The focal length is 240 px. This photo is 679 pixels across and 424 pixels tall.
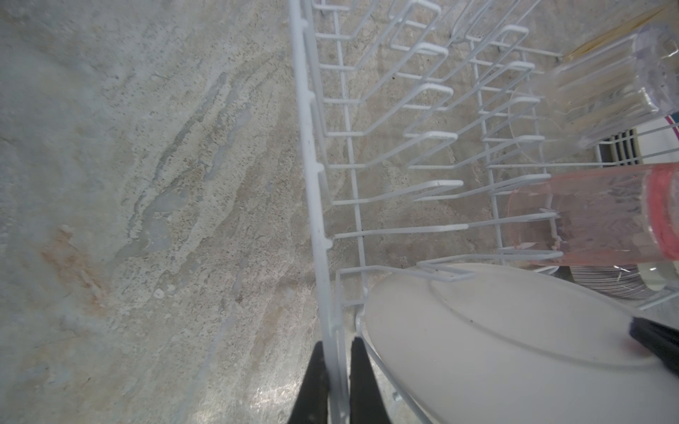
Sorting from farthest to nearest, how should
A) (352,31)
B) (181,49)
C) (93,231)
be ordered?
1. (352,31)
2. (181,49)
3. (93,231)

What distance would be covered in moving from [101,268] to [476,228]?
316mm

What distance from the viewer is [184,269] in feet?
0.546

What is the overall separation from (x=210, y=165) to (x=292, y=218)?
2.79 inches

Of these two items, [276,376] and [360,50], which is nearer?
[276,376]

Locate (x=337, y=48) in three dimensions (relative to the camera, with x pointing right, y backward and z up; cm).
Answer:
(0.4, -21.9, 14.6)

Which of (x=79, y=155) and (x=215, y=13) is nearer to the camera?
(x=79, y=155)

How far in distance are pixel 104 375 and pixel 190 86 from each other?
191 mm

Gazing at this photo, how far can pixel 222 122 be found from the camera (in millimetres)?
183

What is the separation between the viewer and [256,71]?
0.195m

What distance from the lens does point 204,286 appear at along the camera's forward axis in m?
0.169

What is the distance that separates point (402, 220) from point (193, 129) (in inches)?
7.36

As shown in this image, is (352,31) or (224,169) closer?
(224,169)

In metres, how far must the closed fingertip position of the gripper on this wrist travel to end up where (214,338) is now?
0.115

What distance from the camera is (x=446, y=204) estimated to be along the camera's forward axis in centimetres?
24.2

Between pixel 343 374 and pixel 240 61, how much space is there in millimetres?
216

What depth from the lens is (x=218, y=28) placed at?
189 mm

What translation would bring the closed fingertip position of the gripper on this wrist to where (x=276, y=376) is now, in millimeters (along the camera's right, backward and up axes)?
(-42, -84, -61)

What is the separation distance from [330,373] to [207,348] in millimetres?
131

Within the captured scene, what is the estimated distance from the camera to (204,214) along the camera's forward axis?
173mm

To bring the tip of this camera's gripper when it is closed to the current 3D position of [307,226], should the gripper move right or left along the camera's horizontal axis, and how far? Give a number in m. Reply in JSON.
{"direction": "left", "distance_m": 0.021}

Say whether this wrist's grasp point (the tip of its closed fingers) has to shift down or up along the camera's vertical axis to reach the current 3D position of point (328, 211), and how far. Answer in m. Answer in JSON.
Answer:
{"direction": "up", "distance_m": 0.056}

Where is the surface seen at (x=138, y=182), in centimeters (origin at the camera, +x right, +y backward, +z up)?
(-13.4, -16.3, 2.3)

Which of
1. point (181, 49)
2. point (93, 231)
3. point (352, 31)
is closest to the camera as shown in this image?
point (93, 231)

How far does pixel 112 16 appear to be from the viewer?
168 millimetres

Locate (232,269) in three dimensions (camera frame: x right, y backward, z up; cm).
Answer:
(-7.5, -17.6, -3.6)

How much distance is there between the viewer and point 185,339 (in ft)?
0.534
